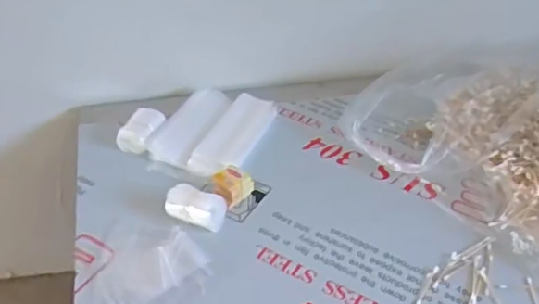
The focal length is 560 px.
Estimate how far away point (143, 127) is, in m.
0.918
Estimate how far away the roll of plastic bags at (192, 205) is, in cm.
81.8
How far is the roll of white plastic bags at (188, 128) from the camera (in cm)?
96.0
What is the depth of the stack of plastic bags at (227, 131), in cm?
96.7
